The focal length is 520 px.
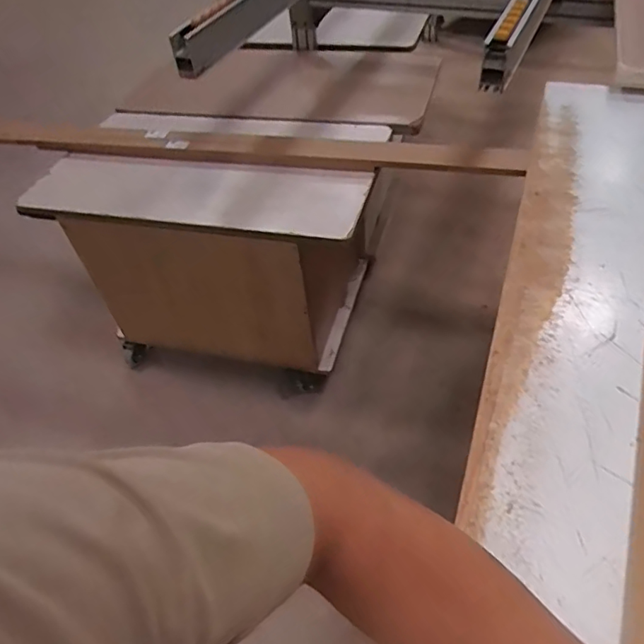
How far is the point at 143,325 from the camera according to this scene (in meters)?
1.652

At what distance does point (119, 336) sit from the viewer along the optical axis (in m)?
1.704

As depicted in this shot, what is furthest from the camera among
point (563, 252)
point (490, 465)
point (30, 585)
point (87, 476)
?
point (563, 252)

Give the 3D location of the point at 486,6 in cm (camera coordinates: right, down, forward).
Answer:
(67.2, -128.7, 215.6)

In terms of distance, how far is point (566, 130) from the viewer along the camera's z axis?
0.894 metres

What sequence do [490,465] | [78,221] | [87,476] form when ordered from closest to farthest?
[87,476] → [490,465] → [78,221]

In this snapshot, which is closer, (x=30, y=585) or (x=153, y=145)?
(x=30, y=585)

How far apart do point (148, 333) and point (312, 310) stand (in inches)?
22.60

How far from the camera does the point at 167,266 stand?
1.444 metres

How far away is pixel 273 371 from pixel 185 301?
0.337 metres

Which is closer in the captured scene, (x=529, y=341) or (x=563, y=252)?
(x=529, y=341)

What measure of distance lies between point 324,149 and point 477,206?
2.758ft

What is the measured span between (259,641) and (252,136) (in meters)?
1.201

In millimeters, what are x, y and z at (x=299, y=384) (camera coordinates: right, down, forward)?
(-69, 192, 1592)

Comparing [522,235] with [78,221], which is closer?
[522,235]

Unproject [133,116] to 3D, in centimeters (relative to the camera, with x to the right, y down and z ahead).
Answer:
(-55.1, -60.0, 154.0)

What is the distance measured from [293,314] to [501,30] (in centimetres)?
82.3

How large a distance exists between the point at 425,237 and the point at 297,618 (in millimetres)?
1375

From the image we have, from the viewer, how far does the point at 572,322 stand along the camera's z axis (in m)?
0.603

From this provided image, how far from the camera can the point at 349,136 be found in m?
1.482

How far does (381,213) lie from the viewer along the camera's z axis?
2.027 metres

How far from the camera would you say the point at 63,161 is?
149.6cm

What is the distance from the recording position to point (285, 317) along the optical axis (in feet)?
4.881
